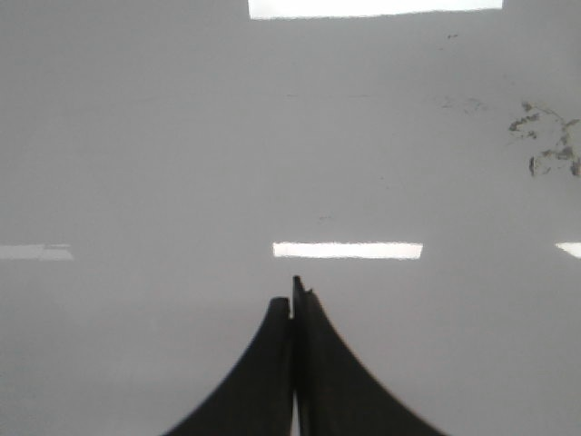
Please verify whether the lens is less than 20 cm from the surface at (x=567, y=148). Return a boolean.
false
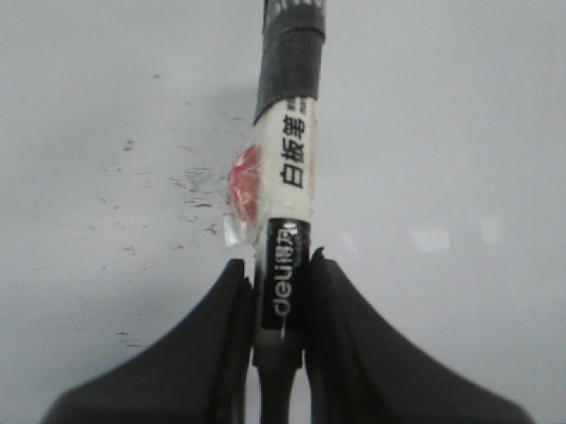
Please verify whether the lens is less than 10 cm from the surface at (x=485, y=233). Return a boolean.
false
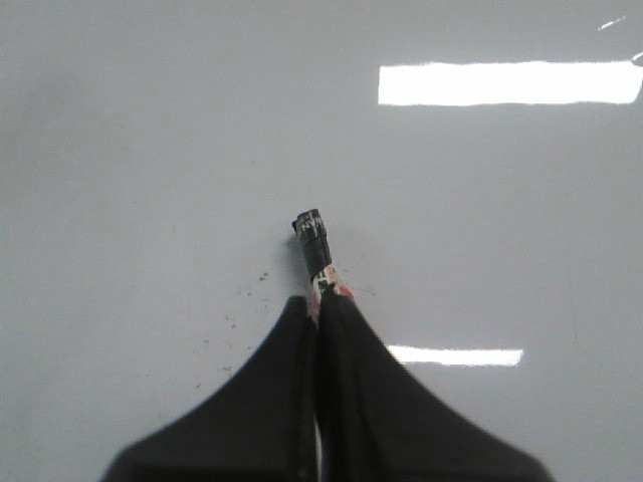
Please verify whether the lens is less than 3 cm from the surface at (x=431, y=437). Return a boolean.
false
